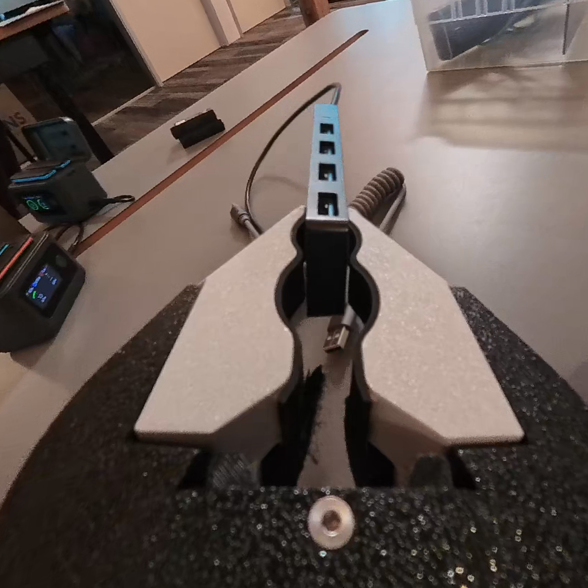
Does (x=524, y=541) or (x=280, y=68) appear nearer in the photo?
(x=524, y=541)

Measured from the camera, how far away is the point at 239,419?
0.070m

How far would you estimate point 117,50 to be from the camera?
3473 mm

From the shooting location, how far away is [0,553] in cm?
5.8

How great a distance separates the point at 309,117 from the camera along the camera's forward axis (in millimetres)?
422

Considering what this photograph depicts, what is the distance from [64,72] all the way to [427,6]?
3904 mm

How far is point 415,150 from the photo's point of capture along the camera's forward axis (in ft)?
1.010

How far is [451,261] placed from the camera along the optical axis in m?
0.220

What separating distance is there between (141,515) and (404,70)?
49.5 centimetres

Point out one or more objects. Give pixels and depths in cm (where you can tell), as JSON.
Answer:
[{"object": "silver USB-A plug", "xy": [337, 337], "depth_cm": 20.3}, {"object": "slim USB hub", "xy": [327, 188], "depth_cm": 11.2}, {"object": "coiled cable", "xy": [377, 193]}]

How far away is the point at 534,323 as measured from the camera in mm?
179

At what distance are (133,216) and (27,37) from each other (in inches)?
54.42

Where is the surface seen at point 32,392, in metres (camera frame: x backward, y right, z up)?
(-0.274, -0.163, -0.059)

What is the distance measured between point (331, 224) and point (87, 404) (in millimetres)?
66

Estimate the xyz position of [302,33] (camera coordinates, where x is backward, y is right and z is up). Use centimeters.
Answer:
(-67.7, 1.8, 48.6)

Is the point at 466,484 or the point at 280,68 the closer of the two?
the point at 466,484

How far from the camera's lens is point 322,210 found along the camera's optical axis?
4.25 inches
